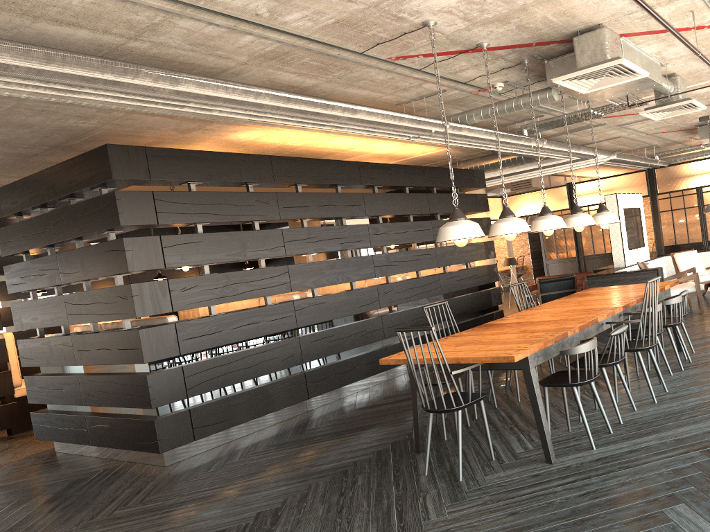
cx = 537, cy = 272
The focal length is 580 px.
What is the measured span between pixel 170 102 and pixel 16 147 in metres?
3.33

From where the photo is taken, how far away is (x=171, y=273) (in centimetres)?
1060

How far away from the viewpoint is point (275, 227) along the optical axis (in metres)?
11.7

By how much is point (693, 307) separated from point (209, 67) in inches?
304

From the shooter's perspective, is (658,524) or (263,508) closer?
(658,524)

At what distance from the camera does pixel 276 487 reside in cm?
408

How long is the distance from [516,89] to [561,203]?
25.6 feet

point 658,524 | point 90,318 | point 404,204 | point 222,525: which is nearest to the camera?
point 658,524

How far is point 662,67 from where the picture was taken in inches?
238

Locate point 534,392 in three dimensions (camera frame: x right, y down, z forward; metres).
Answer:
(-0.02, 0.80, 3.80)

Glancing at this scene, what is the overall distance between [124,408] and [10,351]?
3.39 meters

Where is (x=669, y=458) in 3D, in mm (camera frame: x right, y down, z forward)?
(831, 1178, 3628)

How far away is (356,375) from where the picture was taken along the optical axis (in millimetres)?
6734

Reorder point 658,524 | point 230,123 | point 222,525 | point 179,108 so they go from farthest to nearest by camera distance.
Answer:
point 230,123 → point 179,108 → point 222,525 → point 658,524

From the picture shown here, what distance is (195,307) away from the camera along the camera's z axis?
5.20 meters

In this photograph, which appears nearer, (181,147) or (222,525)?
(222,525)

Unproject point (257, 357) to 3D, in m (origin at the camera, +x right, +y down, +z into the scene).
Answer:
(-2.76, 0.84, 5.68)

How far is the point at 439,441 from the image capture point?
4587 millimetres

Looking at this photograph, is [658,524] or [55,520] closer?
[658,524]

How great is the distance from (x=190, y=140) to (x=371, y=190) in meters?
3.40

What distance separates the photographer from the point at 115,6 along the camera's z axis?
323 cm

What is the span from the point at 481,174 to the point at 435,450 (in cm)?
577

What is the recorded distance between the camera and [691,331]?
7.69 metres
